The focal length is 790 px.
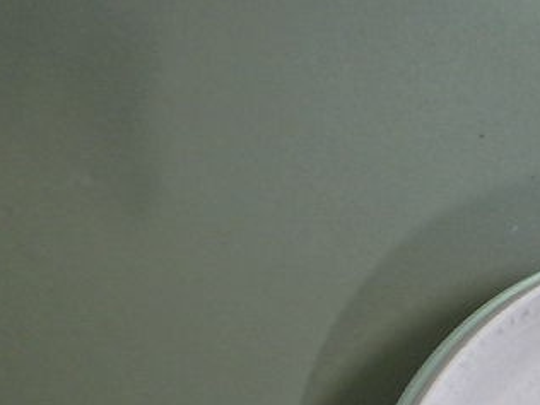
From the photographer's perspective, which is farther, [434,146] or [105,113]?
[434,146]

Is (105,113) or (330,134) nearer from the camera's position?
(105,113)

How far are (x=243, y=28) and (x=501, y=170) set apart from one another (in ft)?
0.361

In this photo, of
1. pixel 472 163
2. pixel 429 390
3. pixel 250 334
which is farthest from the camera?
pixel 472 163

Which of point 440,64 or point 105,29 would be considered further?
point 440,64

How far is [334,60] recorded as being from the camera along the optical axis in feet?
0.936

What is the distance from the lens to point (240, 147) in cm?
27.7

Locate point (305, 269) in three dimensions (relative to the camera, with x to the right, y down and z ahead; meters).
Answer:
(0.012, 0.024, 0.284)

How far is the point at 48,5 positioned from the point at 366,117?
0.115 meters

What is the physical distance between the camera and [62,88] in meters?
0.261

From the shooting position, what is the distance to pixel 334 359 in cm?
28.8

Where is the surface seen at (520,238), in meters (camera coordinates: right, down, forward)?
(0.095, 0.014, 0.306)

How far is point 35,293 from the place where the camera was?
10.20 inches

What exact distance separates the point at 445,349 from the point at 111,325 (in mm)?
113

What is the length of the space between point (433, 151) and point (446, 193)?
0.055ft

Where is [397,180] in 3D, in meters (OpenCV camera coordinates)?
(0.046, -0.008, 0.292)

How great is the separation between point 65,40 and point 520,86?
0.166m

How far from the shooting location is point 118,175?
26.6 cm

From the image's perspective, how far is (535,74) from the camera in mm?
306

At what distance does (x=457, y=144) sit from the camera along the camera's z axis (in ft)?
0.978

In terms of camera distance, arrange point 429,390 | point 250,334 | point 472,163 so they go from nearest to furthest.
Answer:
point 429,390
point 250,334
point 472,163

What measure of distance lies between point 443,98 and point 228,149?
3.26 inches

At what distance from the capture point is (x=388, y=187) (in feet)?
0.957
